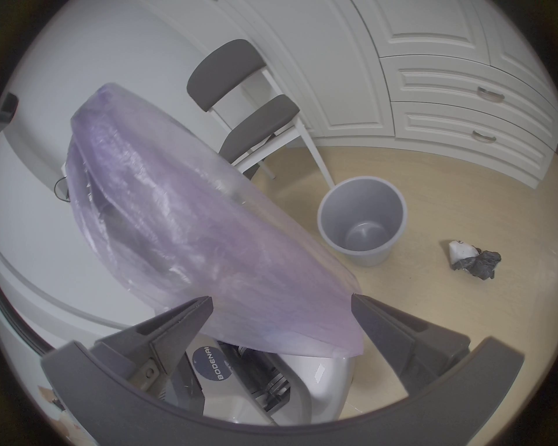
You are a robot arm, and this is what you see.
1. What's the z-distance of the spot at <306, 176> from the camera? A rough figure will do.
34 inches
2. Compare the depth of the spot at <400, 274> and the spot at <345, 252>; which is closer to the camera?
the spot at <345, 252>
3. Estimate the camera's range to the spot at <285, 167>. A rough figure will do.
40 inches
